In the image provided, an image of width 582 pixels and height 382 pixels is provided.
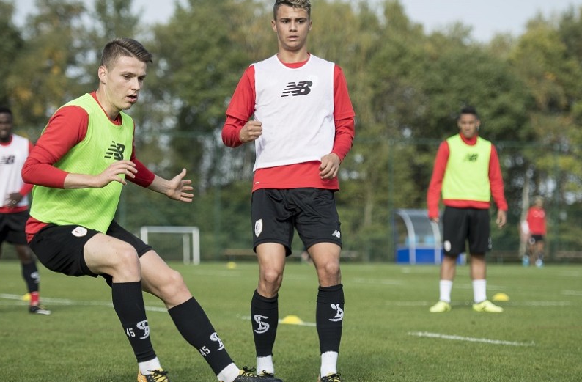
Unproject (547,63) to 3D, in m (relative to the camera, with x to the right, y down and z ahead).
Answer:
(13.55, -6.74, 45.60)

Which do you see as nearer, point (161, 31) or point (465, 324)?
point (465, 324)

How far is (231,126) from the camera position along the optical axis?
5130 mm

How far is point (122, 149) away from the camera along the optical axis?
4.76m

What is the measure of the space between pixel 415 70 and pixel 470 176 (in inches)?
1343

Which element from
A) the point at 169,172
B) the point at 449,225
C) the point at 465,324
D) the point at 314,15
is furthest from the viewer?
the point at 314,15

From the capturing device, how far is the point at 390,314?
31.7ft

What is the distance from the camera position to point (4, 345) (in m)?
7.00

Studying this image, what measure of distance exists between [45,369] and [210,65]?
37.2m

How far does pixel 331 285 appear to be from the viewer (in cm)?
496

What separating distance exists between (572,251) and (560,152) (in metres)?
3.81

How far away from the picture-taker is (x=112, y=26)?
1811 inches

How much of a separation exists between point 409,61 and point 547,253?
1664 centimetres

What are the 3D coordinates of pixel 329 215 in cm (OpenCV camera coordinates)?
(22, 14, 501)

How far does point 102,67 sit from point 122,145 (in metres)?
0.44

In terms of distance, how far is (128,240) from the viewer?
15.4 feet

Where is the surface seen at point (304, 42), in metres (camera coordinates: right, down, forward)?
(0.08, -0.89, 5.18)

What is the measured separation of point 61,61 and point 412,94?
1747cm

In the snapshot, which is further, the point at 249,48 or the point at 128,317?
the point at 249,48

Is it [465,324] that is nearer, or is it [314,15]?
[465,324]

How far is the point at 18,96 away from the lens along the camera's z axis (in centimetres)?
3889

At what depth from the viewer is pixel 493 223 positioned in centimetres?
2889

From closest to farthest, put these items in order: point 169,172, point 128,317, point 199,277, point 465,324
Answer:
point 128,317 → point 465,324 → point 199,277 → point 169,172
